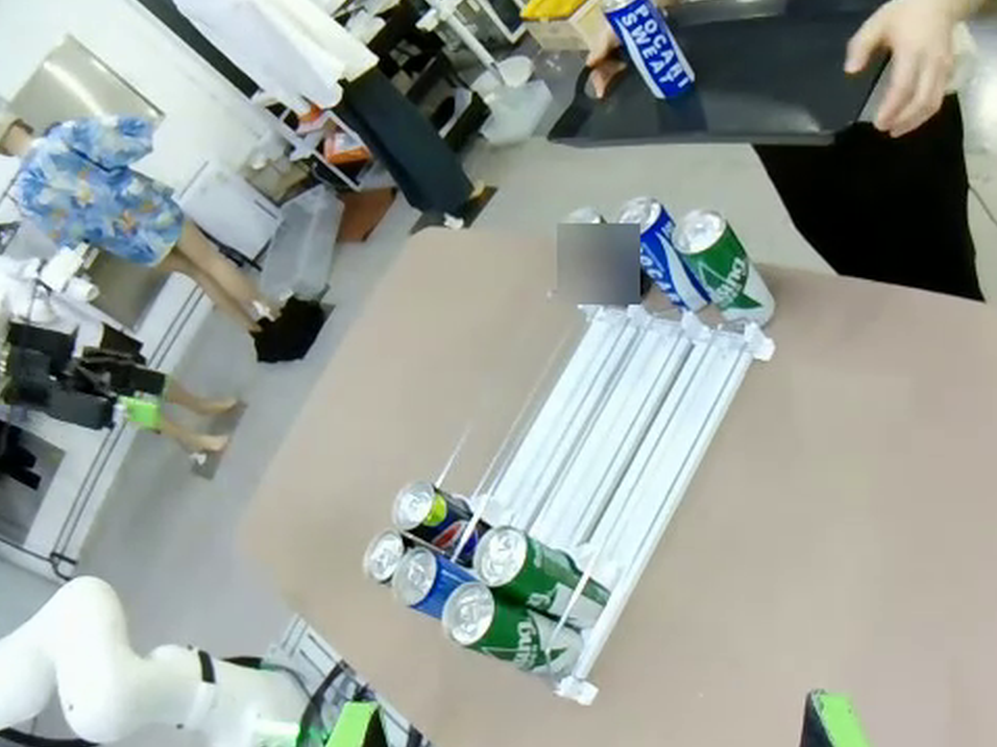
If the black tray at (766,53) were picked up and set down at the white three-lane rack at (591,474), which way would it have moved across the image: left or right?
Answer: left
Answer up or down. In the frame, which way is the blue can at (637,21) from the white three-lane rack at (591,474)?
Answer: up
Relative to the blue can at (637,21), how far left/right, up/down and forward/back is the green can at (706,241), using the camera's directions? Give it in cm. Count right and up and forward as positive.
Answer: 5.7, -24.1, -2.0
Is the green can at (706,241) wider than a width of 3 cm?
Answer: yes
Which vertical direction in the image is the black tray at (766,53) from the green can at (706,241)? Answer up or down.
Answer: up
